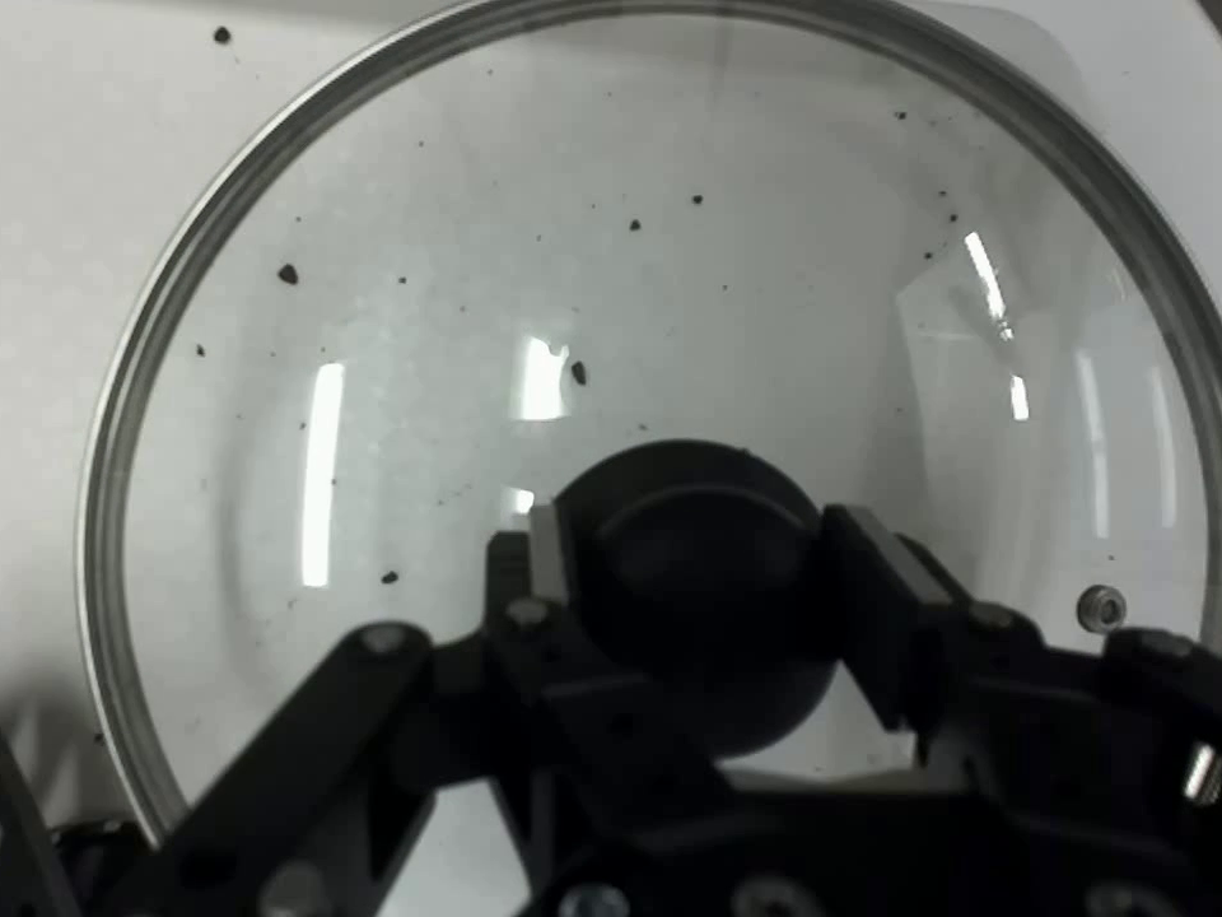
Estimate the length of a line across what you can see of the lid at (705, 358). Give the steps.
Actual span ~ 23.8 cm
Edges: (91, 453), (1200, 283)
Span in pixels = sqrt((1200 - 91)**2 + (453 - 283)**2) = 1122 px
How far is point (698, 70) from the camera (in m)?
0.27
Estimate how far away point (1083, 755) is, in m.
0.09
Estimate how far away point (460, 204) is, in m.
0.27
